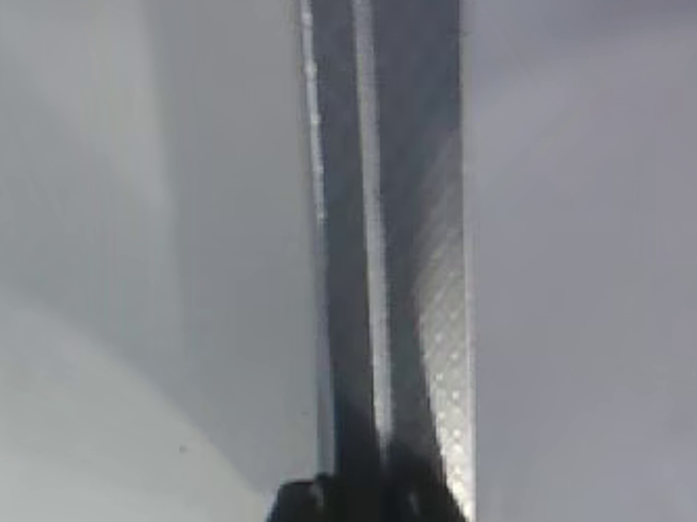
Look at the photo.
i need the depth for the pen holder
Not in frame.
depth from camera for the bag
Not in frame.
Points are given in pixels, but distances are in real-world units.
Point <253, 3> to point <533, 99>, how far?
2.9 centimeters.
Tell me the distance from the camera to the frame rail.
10.4 centimeters.
